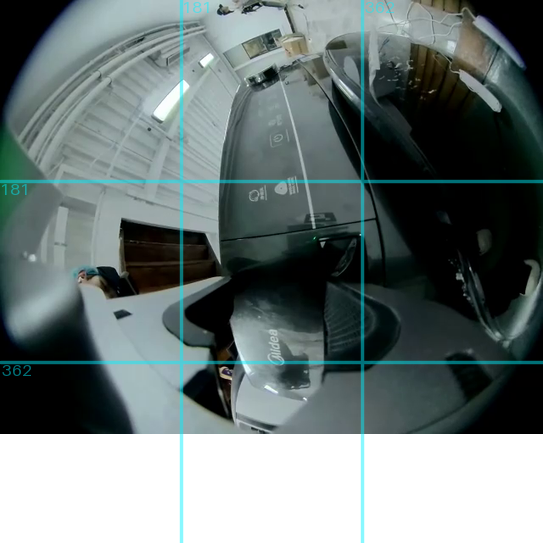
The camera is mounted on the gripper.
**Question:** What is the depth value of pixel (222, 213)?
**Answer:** 112 mm

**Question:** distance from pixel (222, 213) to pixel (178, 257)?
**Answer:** 1763 mm

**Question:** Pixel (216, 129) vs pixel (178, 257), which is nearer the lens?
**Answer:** Pixel (178, 257)

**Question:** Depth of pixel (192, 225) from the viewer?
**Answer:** 1634 mm

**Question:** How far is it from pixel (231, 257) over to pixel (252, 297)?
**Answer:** 38 mm

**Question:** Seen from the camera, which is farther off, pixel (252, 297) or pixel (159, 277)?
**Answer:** Pixel (159, 277)

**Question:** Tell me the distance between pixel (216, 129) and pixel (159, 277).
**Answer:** 3265 mm

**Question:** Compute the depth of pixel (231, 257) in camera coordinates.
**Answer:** 104 mm

